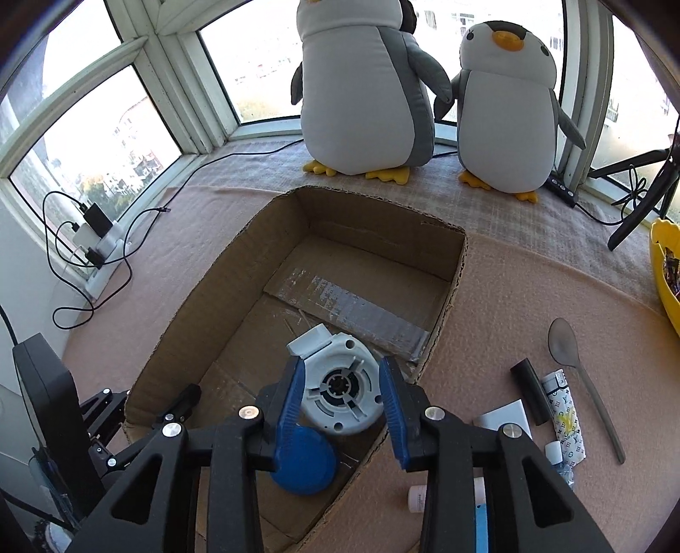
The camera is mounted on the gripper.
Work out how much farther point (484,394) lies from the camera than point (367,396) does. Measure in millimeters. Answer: The depth gap between point (367,396) and the farther point (484,394) is 25 millimetres.
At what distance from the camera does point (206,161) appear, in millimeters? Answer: The picture puts point (206,161) at a depth of 478 millimetres.
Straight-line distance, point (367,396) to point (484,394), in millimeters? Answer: The distance separating point (367,396) and point (484,394) is roughly 95 millimetres.
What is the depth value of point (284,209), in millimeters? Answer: Point (284,209) has a depth from the camera of 231 millimetres.
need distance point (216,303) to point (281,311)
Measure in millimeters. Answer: The real-world distance between point (216,303) and point (281,311) is approximately 58 millimetres.
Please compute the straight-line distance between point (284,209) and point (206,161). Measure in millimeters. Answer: The distance from point (284,209) to point (206,161) is 415 millimetres.
